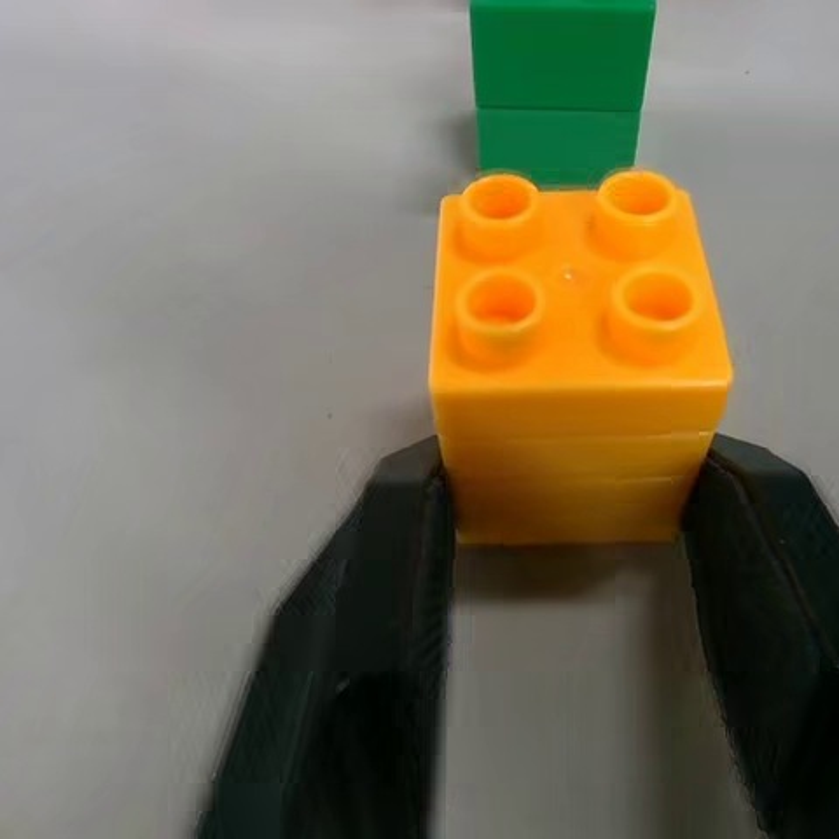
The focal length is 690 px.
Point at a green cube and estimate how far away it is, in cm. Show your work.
Location: (544, 53)
Endpoints: (474, 55), (647, 55)
Apparent span = 647 - 474 = 173 px
Physical span ~ 2.9 cm
Distance = focal length * physical span / apparent span = 690 * 2.9 / 173 = 11.6 cm
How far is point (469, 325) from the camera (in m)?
0.075
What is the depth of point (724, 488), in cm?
8.4
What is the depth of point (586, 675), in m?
0.089
